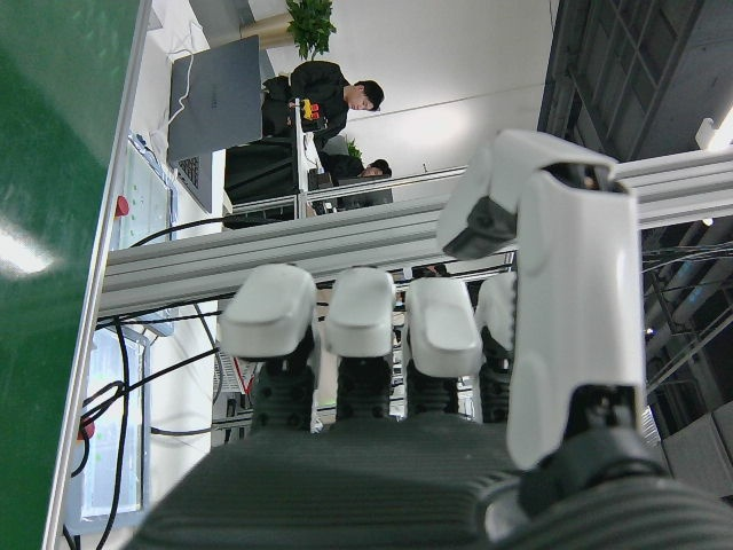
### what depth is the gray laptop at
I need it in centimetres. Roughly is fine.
120 cm.

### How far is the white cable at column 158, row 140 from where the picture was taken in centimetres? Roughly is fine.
115 cm.

